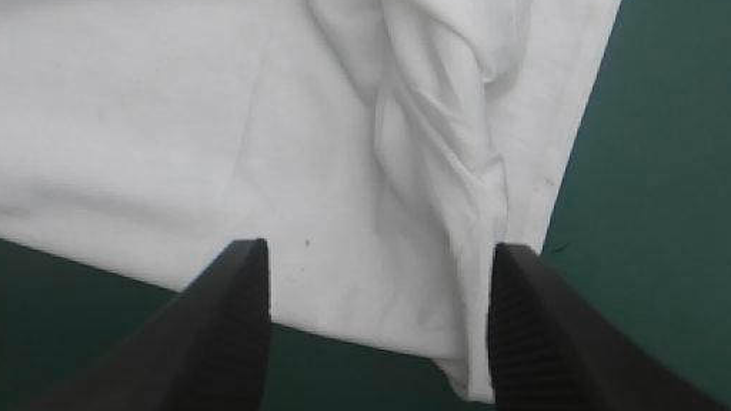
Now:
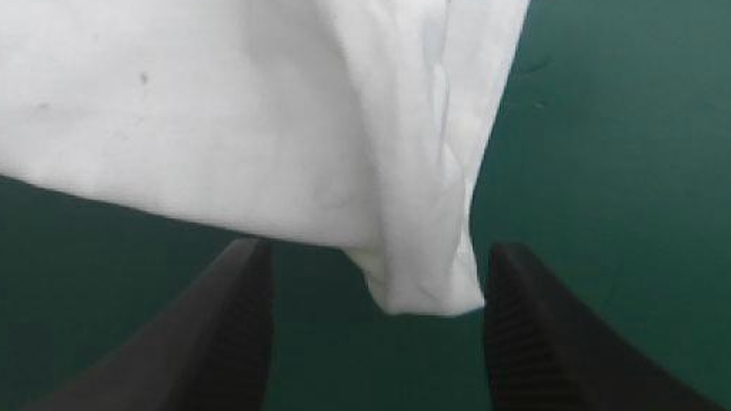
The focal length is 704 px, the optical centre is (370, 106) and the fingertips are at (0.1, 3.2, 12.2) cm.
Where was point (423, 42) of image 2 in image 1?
[494, 231]
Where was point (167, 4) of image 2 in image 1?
[328, 198]
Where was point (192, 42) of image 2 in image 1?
[344, 219]
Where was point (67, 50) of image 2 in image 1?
[267, 220]
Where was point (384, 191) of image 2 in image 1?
[470, 319]
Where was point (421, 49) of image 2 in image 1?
[493, 235]
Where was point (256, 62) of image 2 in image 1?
[380, 235]
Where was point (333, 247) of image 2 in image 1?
[429, 358]
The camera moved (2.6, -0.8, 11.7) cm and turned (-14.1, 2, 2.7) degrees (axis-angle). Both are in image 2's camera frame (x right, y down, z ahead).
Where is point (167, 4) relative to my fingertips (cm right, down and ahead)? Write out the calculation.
Same point in image 1: (328, 198)
Lens distortion: small
Corrected for the turn = (328, 198) rotated by (14.1, -2, -2.7) degrees = (304, 26)
Disparity in x = 304 − 167 = 137 px
Pixels from centre = 304 − 370 = -66 px
Depth = (focal length × move right − pixels from centre × move ahead) ÷ disparity = (704 × 2.6 − (-66) × 11.7) ÷ 137 = (1830.4 − (-772.2)) ÷ 137 = 2602.6 ÷ 137 = 19.0 cm
Right of the camera = (x − centre x) × depth ÷ focal length = (167 − 370) × 19.0 ÷ 704 = -5.5 cm
Down from the camera = (y − centre y) × depth ÷ focal length = (4 − 106) × 19.0 ÷ 704 = -2.8 cm
From the fingertips = (right, down, depth) − fingertips = (-5.5, -2.8, 19.0) − (0.1, 3.2, 12.2) = (-5.6, -6.0, 6.8) cm
Between the fingers? no
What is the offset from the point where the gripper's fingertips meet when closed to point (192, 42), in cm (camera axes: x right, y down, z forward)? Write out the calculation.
Same point in image 1: (344, 219)
Lens distortion: small
Corrected for the turn = (344, 219) rotated by (14.1, -2, -2.7) degrees = (321, 46)
Disparity in x = 321 − 192 = 129 px
Pixels from centre = 321 − 370 = -49 px
Depth = (focal length × move right − pixels from centre × move ahead) ÷ disparity = (704 × 2.6 − (-49) × 11.7) ÷ 129 = (1830.4 − (-573.3)) ÷ 129 = 2403.7 ÷ 129 = 18.6 cm
Right of the camera = (x − centre x) × depth ÷ focal length = (192 − 370) × 18.6 ÷ 704 = -4.7 cm
Down from the camera = (y − centre y) × depth ÷ focal length = (42 − 106) × 18.6 ÷ 704 = -1.7 cm
From the fingertips = (right, down, depth) − fingertips = (-4.7, -1.7, 18.6) − (0.1, 3.2, 12.2) = (-4.8, -4.9, 6.4) cm
Between the fingers? no
